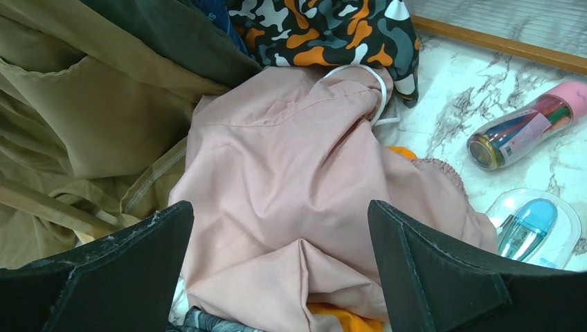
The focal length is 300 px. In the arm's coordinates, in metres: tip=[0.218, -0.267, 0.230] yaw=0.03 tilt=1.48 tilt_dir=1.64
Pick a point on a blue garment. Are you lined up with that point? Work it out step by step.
Blue garment: pixel (221, 19)
Going straight down, the gripper lands at: (338, 274)
Gap right in the picture ≈ -0.082 m
Gap up in the picture ≈ 0.249 m
Picture right, in the arm's axes = (cos(yaw), sin(yaw)) = (cos(0.03), sin(0.03)) = (1.000, 0.030)
Picture up, in the arm's axes = (-sin(yaw), cos(yaw)) = (-0.030, 1.000)
Move = gap right × picture right + gap up × picture up = -0.082 × (1.000, 0.030) + 0.249 × (-0.030, 1.000) = (-0.089, 0.247) m
Goal = tip + move = (0.218, -0.267) + (-0.089, 0.247) = (0.129, -0.020) m
Length of the move = √((-0.089)² + 0.247²) = 0.263 m
Lined up (within 0.02 m)? 0.263 ≥ 0.02, so no
